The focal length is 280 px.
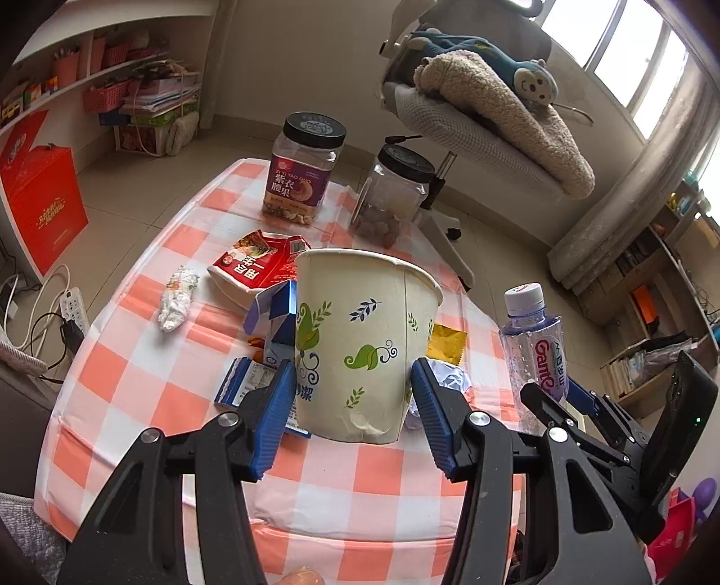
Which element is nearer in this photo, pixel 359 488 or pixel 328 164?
pixel 359 488

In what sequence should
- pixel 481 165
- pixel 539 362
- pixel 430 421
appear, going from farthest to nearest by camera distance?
1. pixel 481 165
2. pixel 539 362
3. pixel 430 421

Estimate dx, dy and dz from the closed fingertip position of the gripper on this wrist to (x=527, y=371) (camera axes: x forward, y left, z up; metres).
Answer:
(0.040, -0.127, -0.019)

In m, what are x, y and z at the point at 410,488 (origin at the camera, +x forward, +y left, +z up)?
(0.258, -0.064, -0.217)

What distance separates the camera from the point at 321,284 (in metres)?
0.11

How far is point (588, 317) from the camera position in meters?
1.26

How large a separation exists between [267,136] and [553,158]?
1.21 m

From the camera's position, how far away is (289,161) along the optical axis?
0.36m

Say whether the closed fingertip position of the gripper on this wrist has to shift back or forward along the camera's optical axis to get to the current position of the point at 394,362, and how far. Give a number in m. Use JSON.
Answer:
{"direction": "back", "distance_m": 0.023}

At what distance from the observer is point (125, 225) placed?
621 millimetres

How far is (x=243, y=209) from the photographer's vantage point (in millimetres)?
430

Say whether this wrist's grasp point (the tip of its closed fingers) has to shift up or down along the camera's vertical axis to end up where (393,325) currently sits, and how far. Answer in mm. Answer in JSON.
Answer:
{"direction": "up", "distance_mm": 24}

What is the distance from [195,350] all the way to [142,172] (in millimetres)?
998

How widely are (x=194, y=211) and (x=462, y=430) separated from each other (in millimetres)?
477

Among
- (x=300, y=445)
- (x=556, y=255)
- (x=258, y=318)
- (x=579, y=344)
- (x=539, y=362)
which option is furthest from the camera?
(x=556, y=255)

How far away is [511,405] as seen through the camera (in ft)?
1.22

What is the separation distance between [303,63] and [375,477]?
1.36 m

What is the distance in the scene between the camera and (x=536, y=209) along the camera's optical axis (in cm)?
124.7

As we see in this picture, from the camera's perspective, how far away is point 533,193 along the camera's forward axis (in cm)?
50.7

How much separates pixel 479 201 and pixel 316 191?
1202 mm

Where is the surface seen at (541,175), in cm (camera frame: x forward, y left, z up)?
(46.9, -41.5, 27.1)

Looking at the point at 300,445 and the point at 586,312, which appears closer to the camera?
the point at 300,445

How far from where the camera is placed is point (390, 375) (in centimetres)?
10.6

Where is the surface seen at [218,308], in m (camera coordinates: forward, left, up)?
(0.315, 0.168, -0.013)

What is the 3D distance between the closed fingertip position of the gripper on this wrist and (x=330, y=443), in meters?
0.18

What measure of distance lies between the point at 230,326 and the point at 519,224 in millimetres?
1570
